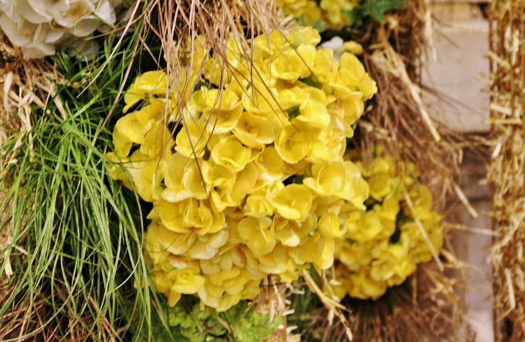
Before I do anything, I need to know how wide the floral arrangement at (244,165) is. I need it in centimeters.
25.8 cm
